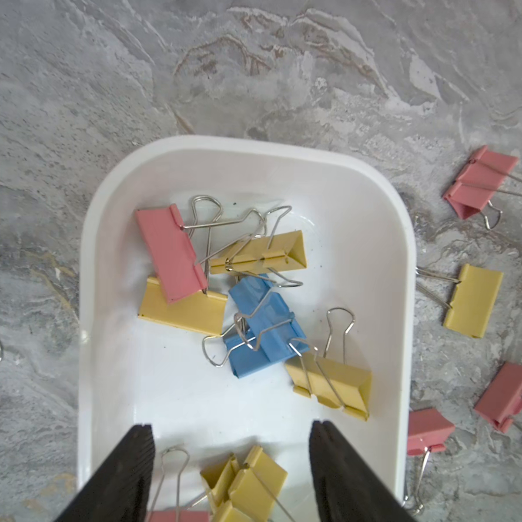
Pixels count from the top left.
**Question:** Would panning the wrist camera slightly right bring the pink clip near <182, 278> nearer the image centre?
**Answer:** no

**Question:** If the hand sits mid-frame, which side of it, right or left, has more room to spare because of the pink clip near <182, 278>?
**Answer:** right

